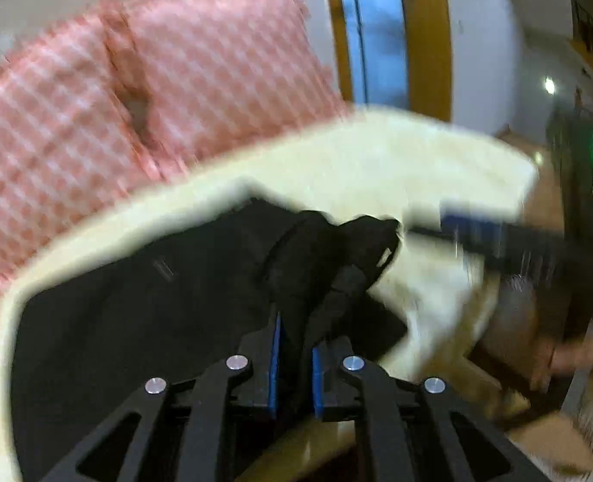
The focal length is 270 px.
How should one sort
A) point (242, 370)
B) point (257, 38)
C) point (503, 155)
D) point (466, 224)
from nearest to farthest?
point (242, 370)
point (466, 224)
point (503, 155)
point (257, 38)

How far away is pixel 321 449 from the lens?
10.6 centimetres

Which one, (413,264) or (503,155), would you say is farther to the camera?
(503,155)

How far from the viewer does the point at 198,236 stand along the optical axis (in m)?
0.227

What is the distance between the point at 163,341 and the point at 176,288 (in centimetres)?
4.5

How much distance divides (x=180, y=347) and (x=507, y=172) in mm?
466

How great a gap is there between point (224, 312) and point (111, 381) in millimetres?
93

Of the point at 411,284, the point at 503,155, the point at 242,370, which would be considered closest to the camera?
the point at 242,370

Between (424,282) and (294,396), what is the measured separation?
140 mm

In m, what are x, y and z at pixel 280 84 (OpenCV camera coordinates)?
(-0.030, -0.304, 0.450)

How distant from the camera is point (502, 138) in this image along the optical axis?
208.7 centimetres

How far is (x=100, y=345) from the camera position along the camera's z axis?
138mm

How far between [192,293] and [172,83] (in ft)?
1.376

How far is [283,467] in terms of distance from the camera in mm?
100

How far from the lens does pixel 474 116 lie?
157.0 centimetres

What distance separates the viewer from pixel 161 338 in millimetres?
148

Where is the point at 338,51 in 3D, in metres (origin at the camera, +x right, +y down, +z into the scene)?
(0.135, -0.609, 0.683)

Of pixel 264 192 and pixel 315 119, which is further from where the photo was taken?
pixel 315 119

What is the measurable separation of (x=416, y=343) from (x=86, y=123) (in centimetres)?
54.9

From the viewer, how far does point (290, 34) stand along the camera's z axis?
429mm

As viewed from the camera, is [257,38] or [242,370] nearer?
[242,370]

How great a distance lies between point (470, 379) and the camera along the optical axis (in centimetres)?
12.1

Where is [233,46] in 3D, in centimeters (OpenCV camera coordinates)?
(-11.6, -36.2, 38.5)
